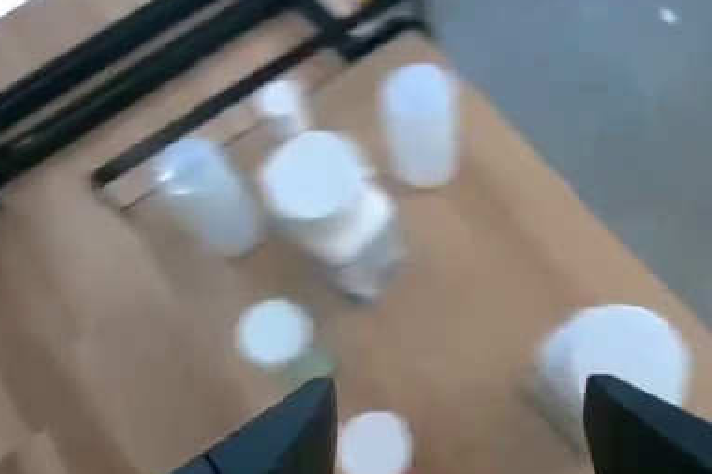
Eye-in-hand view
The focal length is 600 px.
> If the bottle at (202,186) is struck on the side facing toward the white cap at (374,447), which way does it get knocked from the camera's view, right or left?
left
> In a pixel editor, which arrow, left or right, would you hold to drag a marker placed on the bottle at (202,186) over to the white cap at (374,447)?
right
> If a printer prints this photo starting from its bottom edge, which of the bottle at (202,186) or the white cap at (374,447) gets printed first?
the white cap
